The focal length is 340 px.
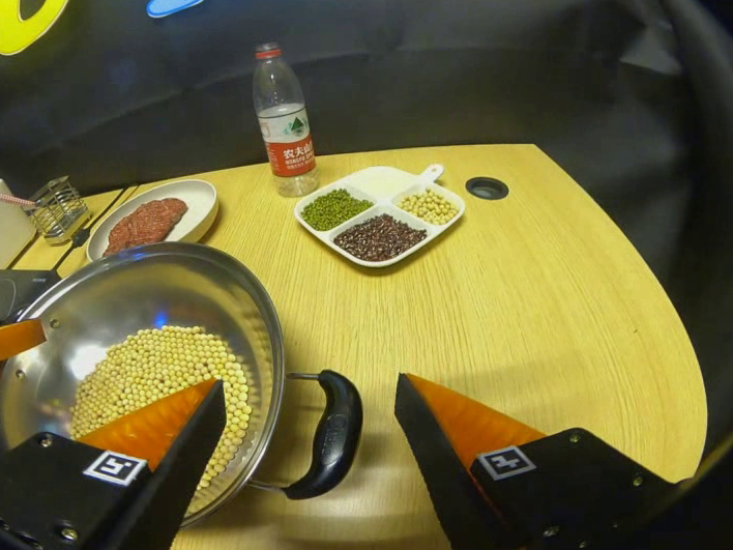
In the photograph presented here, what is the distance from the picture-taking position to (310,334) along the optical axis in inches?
10.39

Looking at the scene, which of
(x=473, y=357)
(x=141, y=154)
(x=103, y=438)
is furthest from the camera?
(x=141, y=154)

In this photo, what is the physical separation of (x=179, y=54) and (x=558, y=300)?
2.006 feet

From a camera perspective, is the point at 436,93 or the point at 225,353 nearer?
the point at 225,353

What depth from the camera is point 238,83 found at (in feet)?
1.311

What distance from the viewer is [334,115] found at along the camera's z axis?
45.3 centimetres

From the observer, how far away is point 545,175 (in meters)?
0.409

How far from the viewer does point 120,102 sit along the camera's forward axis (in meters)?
0.380

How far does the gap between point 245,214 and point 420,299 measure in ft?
0.866

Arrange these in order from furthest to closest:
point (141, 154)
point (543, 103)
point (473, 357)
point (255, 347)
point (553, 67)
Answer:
point (141, 154)
point (543, 103)
point (553, 67)
point (473, 357)
point (255, 347)

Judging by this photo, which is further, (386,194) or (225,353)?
(386,194)

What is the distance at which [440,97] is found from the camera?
431 millimetres

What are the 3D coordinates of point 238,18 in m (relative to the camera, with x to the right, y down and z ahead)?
(-0.161, -0.418, 0.313)

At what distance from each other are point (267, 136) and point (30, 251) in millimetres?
542

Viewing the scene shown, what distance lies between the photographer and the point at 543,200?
366mm

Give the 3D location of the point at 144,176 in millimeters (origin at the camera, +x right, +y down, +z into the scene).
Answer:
(-420, -212, 507)

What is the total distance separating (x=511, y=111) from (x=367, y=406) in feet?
1.676

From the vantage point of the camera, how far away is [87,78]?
0.323m

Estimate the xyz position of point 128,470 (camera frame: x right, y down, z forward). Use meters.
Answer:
(-0.058, 0.063, 0.057)

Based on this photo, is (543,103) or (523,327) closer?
(523,327)

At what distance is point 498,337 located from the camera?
0.244m

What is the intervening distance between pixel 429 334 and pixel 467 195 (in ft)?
0.729

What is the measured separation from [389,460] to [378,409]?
43 mm
